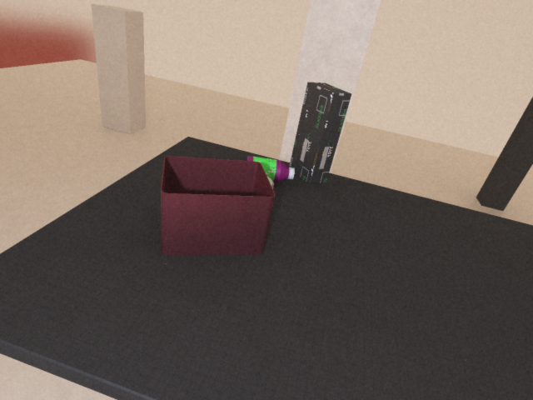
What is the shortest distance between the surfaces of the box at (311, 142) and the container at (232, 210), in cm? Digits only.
23.7
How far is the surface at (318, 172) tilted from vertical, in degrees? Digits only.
0
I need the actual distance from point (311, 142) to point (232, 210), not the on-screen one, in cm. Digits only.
39.6
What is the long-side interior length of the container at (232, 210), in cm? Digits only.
18.1
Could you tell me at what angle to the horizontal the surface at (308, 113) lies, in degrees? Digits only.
90
